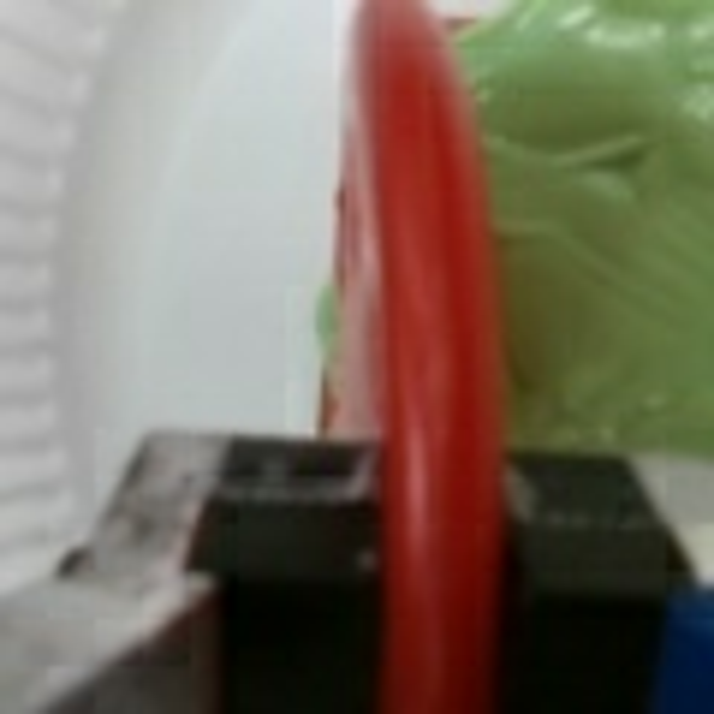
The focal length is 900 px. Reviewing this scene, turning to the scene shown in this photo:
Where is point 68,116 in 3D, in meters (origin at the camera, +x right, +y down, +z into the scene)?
(-0.046, -0.039, 0.132)

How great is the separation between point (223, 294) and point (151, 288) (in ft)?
0.039

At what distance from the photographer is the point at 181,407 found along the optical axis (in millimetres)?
144

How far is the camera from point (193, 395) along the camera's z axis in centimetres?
14.3

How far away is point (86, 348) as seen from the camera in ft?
0.475

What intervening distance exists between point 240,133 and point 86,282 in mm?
35

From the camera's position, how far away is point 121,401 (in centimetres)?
14.6

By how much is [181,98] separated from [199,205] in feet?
0.050

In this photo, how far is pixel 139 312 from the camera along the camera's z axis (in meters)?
0.142

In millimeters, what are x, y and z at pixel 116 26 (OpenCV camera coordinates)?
(-37, -50, 127)

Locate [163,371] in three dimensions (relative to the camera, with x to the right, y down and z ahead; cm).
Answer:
(-3.5, -0.2, 14.4)

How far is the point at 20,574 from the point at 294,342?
0.062 m

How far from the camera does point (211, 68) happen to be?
0.128m

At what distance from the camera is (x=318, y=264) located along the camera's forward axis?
5.21 inches

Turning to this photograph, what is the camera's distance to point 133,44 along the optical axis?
12.8 cm

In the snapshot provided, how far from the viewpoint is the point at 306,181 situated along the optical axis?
0.424 feet
